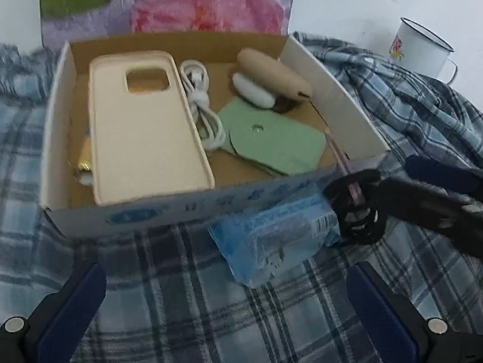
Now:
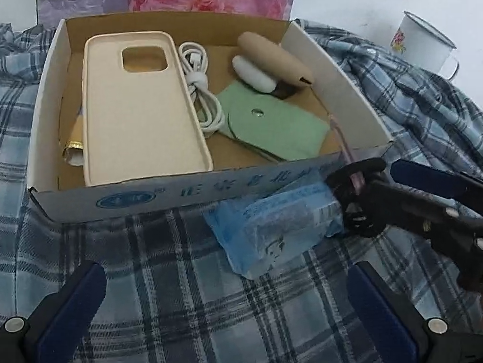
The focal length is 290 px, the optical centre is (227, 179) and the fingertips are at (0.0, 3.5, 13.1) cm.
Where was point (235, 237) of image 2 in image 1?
[237, 249]
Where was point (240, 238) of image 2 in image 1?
[241, 250]
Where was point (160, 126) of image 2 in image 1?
[164, 145]
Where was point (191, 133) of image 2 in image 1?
[193, 151]
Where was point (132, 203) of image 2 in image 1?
[139, 219]
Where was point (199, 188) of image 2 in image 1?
[202, 203]
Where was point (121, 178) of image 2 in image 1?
[129, 195]
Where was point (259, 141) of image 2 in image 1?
[259, 156]
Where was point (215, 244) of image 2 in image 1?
[218, 255]
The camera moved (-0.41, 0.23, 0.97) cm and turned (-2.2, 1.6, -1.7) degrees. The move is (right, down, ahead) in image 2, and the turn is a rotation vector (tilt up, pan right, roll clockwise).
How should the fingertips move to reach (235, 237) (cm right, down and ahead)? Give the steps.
Same point in image 1: (237, 249)
Lens distortion: small
With the camera's turn undone = (237, 249) rotated by (2.2, -1.6, 1.7) degrees = (227, 237)
Disparity in x = 227 - 235 = -8 px, too small to triangulate
Estimated depth: about 13.9 cm
Right of the camera = (x - centre x) * depth / focal length = (235 - 227) * 13.9 / 290 = 0.4 cm
Down from the camera = (y - centre y) * depth / focal length = (237 - 179) * 13.9 / 290 = 2.8 cm
From the fingertips = (right, down, depth) - fingertips = (0.4, 2.8, 13.9) - (0.0, 3.5, 13.1) = (0.4, -0.7, 0.8) cm
Is that point where the fingertips would close? maybe
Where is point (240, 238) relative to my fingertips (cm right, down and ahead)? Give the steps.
Same point in image 1: (241, 250)
Lens distortion: small
With the camera's turn undone = (241, 250) rotated by (2.2, -1.6, 1.7) degrees = (231, 239)
Disparity in x = 231 - 240 = -9 px, too small to triangulate
Estimated depth: about 13.7 cm
Right of the camera = (x - centre x) * depth / focal length = (240 - 227) * 13.7 / 290 = 0.6 cm
Down from the camera = (y - centre y) * depth / focal length = (238 - 179) * 13.7 / 290 = 2.8 cm
From the fingertips = (right, down, depth) - fingertips = (0.6, 2.8, 13.7) - (0.0, 3.5, 13.1) = (0.6, -0.7, 0.6) cm
Is that point where the fingertips would close? maybe
